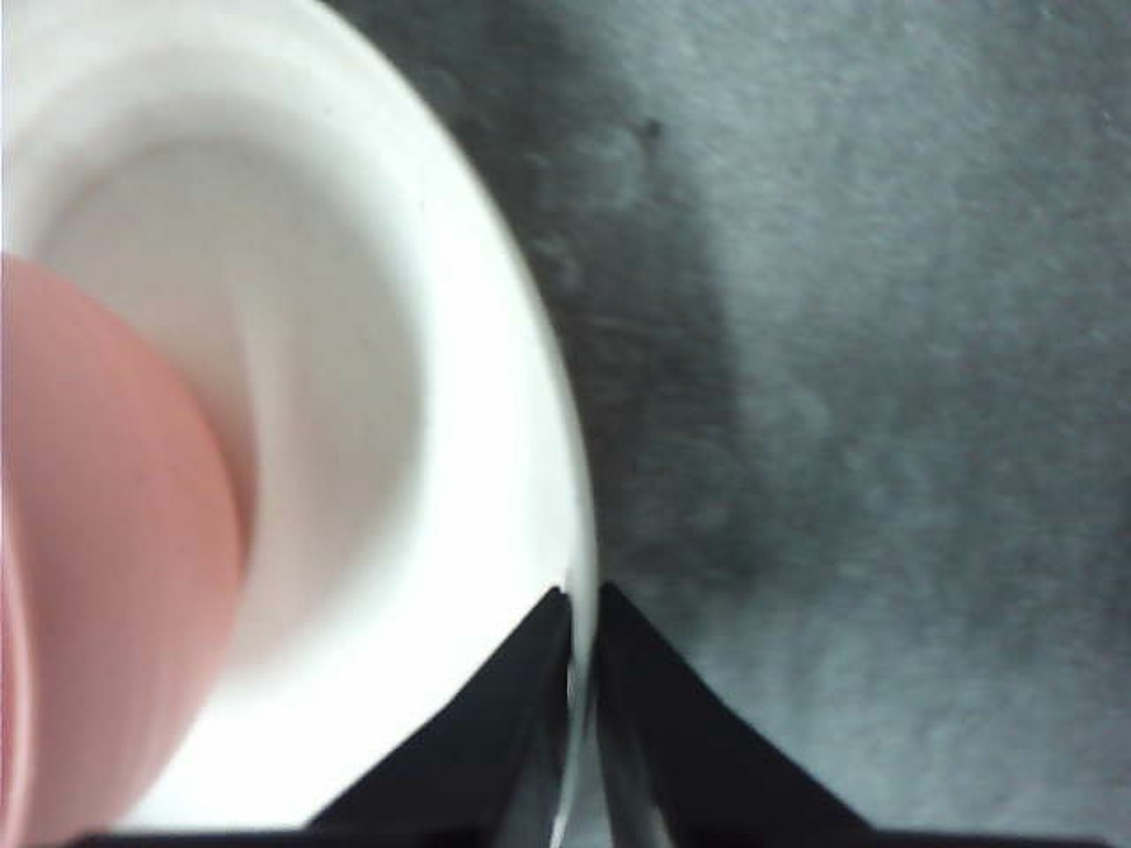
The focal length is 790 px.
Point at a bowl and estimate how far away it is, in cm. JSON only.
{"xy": [89, 532], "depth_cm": 11.7}
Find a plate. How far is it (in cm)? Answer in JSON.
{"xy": [356, 354], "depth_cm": 14.5}
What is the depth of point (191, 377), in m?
0.16
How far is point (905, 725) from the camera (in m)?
0.12
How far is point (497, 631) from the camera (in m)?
0.13
